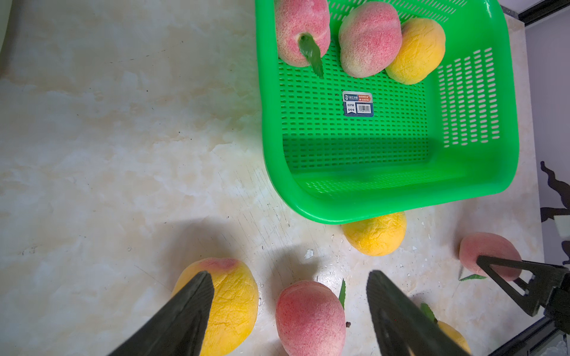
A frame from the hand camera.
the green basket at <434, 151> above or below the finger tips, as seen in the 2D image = Above
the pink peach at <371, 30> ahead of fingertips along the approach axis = 205 mm
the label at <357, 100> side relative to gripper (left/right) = Right
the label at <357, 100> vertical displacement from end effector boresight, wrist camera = Up 44 mm
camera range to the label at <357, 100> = 288 mm
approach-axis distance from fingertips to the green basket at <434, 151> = 263 mm
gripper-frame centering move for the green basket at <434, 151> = Right 258 mm / down 39 mm
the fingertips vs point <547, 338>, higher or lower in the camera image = Higher
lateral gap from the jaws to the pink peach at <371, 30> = Right 95 mm
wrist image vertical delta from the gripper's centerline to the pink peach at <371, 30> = Up 120 mm
